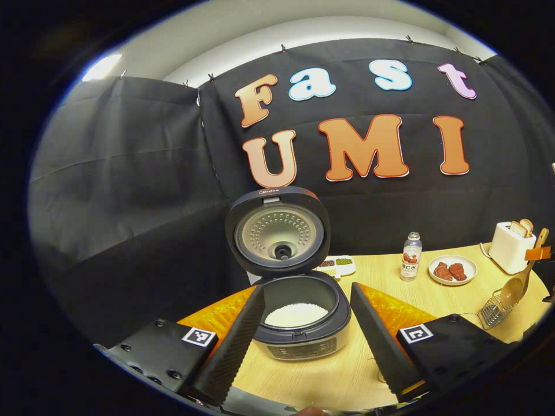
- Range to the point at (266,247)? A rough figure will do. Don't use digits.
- Four hundred forty-eight millimetres
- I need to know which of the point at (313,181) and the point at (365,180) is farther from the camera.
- The point at (313,181)
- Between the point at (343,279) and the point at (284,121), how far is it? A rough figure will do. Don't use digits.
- Eight hundred sixty millimetres
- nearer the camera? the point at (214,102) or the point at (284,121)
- The point at (284,121)
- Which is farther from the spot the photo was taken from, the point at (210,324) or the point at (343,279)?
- The point at (343,279)
